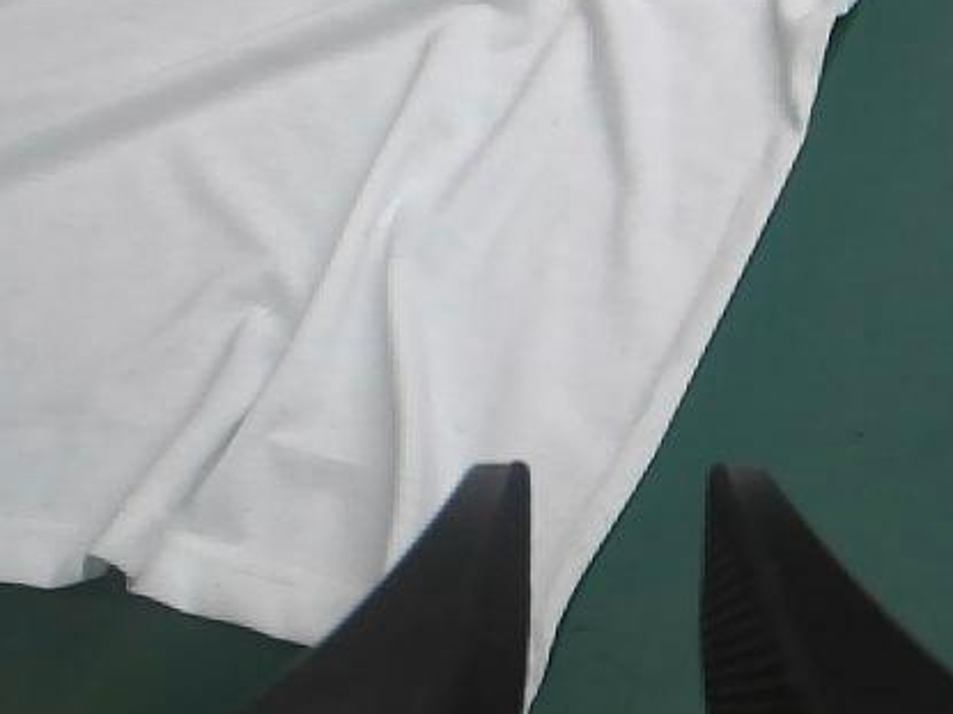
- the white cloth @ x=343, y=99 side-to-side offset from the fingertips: Left 10.3 centimetres.
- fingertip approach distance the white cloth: 32.7 centimetres.
